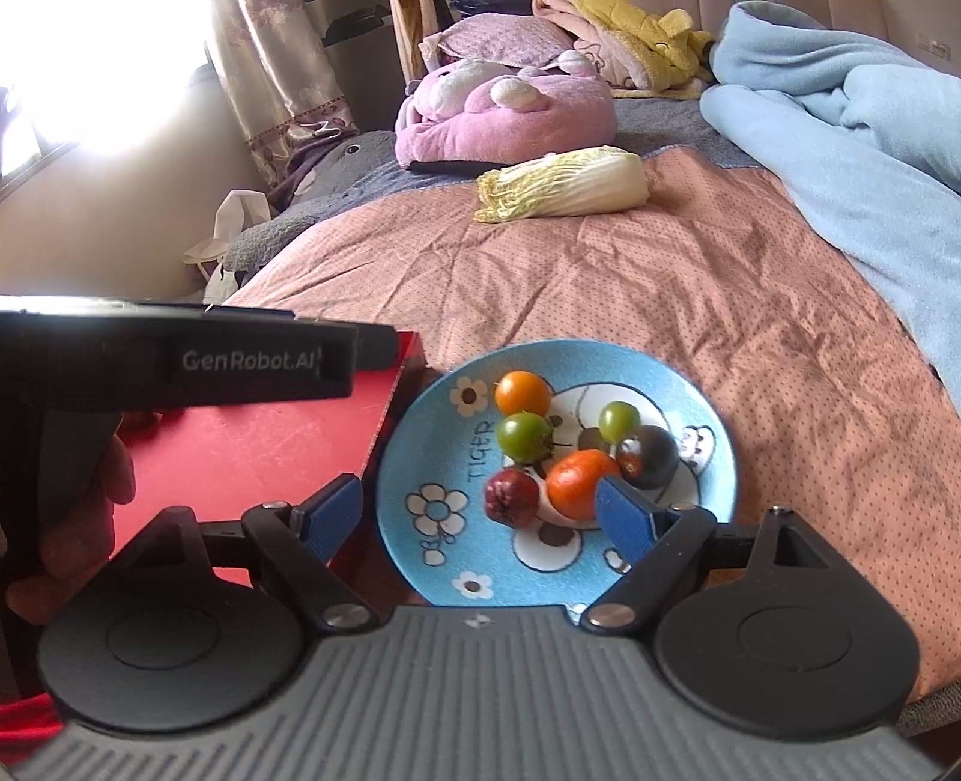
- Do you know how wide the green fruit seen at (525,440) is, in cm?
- The real width of the green fruit seen at (525,440) is roughly 3.4 cm.
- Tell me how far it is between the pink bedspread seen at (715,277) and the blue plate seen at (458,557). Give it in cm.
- The Euclidean distance from the pink bedspread seen at (715,277) to the blue plate seen at (458,557) measures 30.5 cm.
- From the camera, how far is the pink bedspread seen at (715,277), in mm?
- Relative to the camera, the pink bedspread seen at (715,277) sits at a depth of 346 mm.
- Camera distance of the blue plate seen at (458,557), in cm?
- Relative to the camera, the blue plate seen at (458,557) sits at a depth of 23.9 cm.
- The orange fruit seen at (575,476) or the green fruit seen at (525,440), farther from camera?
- When the orange fruit seen at (575,476) and the green fruit seen at (525,440) are compared by camera distance, the farther is the green fruit.
